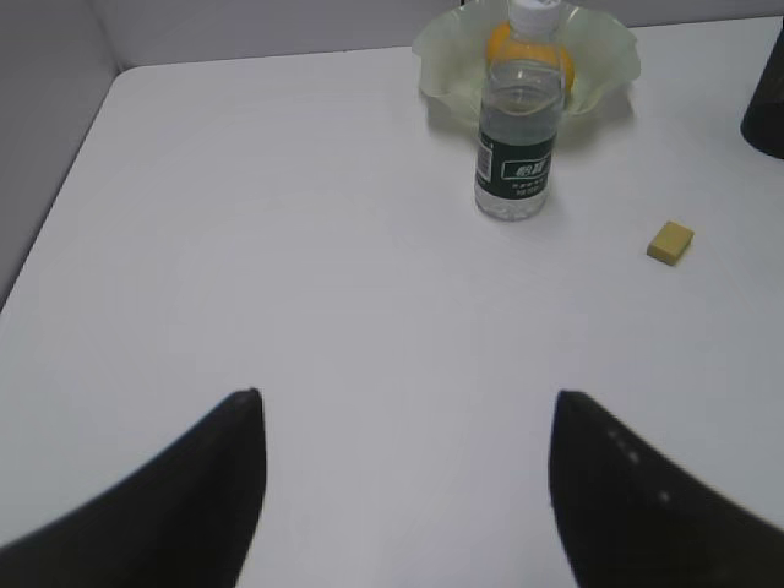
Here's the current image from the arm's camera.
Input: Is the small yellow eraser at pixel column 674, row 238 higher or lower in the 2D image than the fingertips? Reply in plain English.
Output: The small yellow eraser at pixel column 674, row 238 is higher in the 2D image.
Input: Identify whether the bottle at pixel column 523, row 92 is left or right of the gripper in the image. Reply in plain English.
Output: Aligning the TCP with the bottle at pixel column 523, row 92 requires a shift to the right.
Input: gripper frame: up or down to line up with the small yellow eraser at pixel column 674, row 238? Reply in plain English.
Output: In the end effector's frame, the vertical direction toward the small yellow eraser at pixel column 674, row 238 is down.
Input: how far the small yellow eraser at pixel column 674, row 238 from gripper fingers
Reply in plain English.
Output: Right now, the small yellow eraser at pixel column 674, row 238 is 399 millimeters from the gripper tips.
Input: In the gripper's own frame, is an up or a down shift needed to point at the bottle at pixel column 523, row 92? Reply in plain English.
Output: For pointing at the bottle at pixel column 523, row 92, the required vertical shift in the gripper's own frame is up.
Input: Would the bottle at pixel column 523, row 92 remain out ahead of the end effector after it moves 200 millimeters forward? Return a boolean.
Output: true
